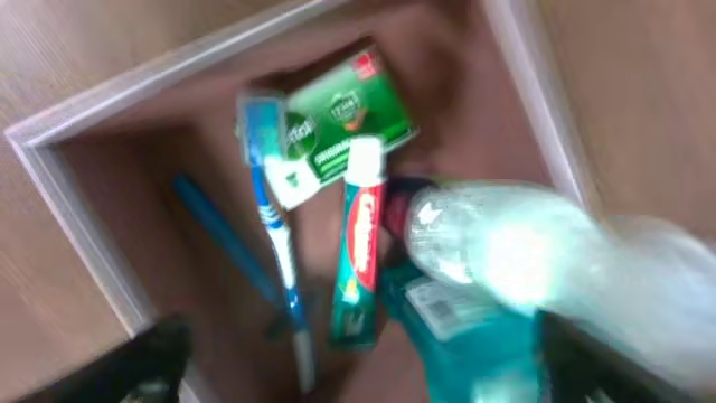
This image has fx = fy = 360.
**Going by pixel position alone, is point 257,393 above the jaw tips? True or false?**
False.

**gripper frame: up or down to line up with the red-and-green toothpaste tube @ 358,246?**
Down.

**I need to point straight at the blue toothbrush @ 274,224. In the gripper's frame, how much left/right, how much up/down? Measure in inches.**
1.8 in left / 1.0 in down.

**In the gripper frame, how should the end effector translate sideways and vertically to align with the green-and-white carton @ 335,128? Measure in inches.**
0.5 in left / 0.9 in up.

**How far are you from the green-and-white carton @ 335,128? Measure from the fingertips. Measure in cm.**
13.4 cm.

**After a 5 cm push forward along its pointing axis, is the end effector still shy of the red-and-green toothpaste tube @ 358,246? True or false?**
True.

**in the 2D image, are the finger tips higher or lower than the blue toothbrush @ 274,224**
Lower.

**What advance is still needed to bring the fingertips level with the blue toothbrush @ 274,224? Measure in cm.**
10.9 cm.

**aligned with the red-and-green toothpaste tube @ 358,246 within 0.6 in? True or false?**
False.

